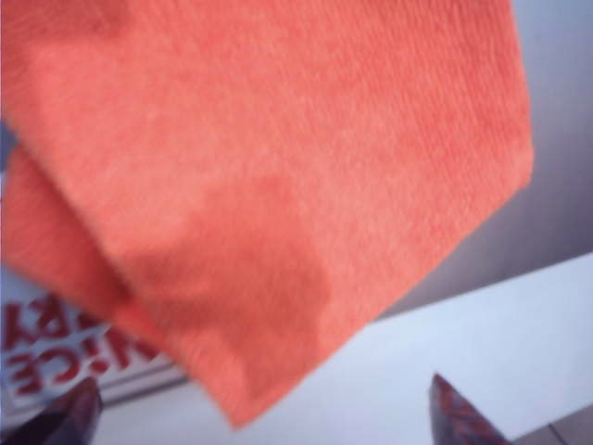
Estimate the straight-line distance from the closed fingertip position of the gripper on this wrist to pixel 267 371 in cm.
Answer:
4.9

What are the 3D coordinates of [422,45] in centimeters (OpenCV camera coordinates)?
(4.0, -5.9, 14.1)

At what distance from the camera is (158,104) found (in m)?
0.12

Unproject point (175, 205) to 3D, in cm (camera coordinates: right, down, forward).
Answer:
(-3.9, -0.6, 12.8)

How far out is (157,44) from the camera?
0.386ft

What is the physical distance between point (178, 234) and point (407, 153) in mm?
84

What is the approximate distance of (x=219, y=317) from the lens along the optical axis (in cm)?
13.3

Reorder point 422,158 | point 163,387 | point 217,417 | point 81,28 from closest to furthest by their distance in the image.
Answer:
point 81,28 → point 422,158 → point 163,387 → point 217,417

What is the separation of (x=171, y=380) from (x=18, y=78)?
11.8 centimetres

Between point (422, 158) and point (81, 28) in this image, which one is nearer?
point (81, 28)

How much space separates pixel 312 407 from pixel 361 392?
0.03m

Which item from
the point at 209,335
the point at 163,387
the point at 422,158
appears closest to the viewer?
the point at 209,335

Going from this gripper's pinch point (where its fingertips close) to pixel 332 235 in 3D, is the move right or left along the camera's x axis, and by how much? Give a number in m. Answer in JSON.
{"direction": "right", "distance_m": 0.019}

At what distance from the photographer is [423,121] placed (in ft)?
0.49

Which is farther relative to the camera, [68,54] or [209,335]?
[209,335]

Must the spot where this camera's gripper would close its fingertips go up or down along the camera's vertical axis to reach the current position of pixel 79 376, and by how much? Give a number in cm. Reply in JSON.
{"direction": "down", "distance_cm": 1.8}

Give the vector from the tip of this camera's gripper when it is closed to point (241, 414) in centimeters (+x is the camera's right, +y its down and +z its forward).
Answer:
(-1.2, 2.7, 4.8)

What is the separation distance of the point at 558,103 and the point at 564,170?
0.03 metres

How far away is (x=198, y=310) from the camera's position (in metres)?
0.13

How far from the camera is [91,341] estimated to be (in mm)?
152

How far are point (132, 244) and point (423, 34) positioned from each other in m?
0.11

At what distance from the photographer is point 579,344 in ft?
0.90

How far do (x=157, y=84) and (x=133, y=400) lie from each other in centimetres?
13.6

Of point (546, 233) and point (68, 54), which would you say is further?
point (546, 233)

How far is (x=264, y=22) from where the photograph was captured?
0.413ft

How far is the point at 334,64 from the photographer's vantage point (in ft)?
0.45

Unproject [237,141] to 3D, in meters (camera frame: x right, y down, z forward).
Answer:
(-0.021, -0.026, 0.133)
